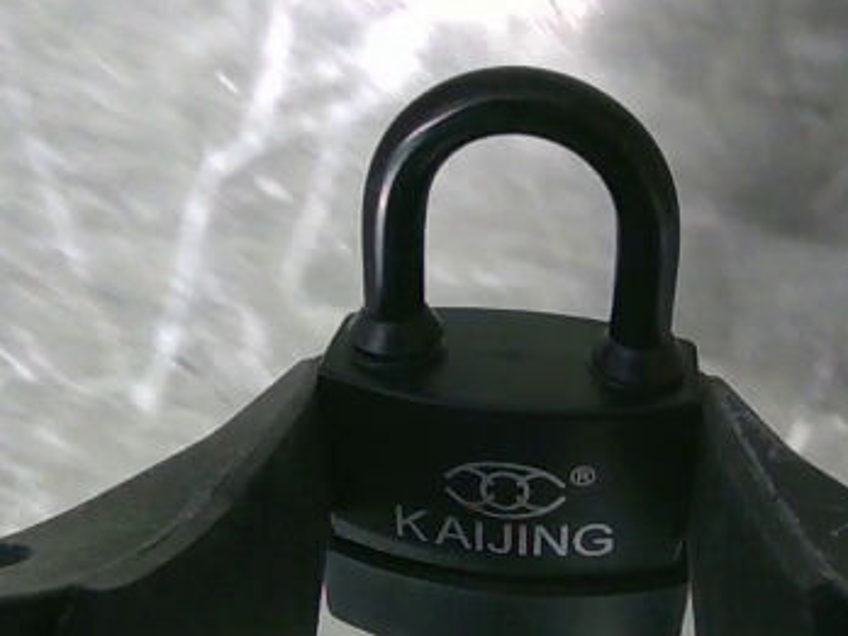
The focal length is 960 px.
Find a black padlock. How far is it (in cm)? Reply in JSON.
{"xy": [512, 449], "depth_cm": 12.5}
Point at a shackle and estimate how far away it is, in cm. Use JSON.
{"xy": [508, 98], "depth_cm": 11.4}
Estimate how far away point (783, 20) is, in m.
0.187
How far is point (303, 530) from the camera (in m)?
0.116
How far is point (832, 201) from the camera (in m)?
0.204
